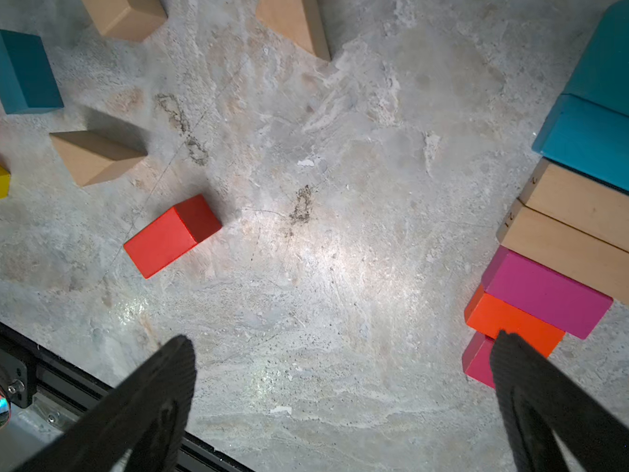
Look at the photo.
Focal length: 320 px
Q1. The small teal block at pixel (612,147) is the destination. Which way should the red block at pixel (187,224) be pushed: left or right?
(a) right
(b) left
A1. (a)

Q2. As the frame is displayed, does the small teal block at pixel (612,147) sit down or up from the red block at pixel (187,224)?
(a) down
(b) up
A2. (b)

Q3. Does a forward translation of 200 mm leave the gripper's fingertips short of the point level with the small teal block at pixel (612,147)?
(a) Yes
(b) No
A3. (b)

